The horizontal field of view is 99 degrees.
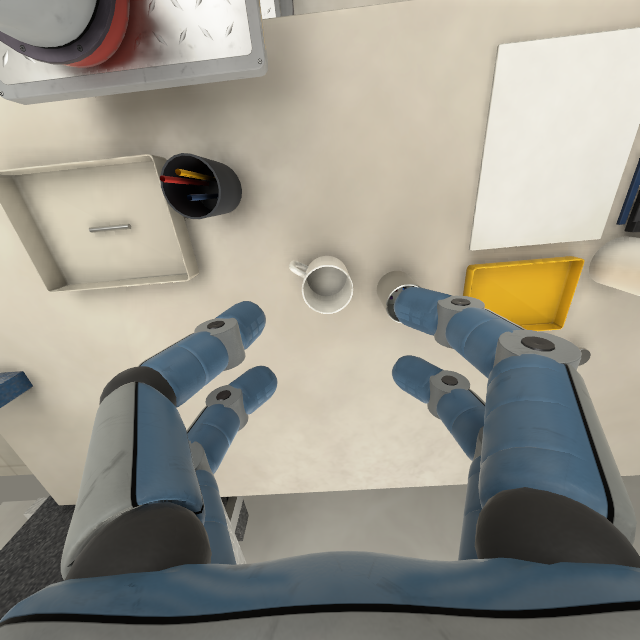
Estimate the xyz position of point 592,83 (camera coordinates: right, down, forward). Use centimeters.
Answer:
(44.5, -38.6, 44.0)

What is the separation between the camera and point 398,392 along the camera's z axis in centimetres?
72.1

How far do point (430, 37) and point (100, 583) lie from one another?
2.116ft

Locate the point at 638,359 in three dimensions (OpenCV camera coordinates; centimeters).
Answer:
(79.4, 9.8, 67.3)

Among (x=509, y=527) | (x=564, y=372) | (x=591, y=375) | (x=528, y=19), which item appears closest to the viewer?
(x=509, y=527)

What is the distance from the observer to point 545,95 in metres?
0.447

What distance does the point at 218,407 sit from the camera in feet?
0.379

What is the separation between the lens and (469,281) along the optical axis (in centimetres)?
56.6

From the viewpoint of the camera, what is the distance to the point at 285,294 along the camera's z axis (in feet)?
1.984

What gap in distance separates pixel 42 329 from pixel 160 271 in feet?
1.153

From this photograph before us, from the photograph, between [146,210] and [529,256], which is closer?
[146,210]

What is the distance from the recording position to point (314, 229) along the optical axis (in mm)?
545

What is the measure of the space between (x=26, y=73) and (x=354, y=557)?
0.586 m

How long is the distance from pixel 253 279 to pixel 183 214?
7.75 inches

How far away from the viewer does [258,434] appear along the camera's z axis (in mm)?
790

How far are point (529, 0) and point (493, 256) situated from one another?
38.5 cm

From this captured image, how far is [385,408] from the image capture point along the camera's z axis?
745mm

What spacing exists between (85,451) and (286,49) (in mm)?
1136

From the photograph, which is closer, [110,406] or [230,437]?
[110,406]

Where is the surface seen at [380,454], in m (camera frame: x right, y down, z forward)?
(0.185, 0.410, 0.823)

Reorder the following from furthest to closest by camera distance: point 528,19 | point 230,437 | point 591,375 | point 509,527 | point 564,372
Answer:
point 591,375
point 528,19
point 230,437
point 564,372
point 509,527

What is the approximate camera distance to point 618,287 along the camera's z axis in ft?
1.754
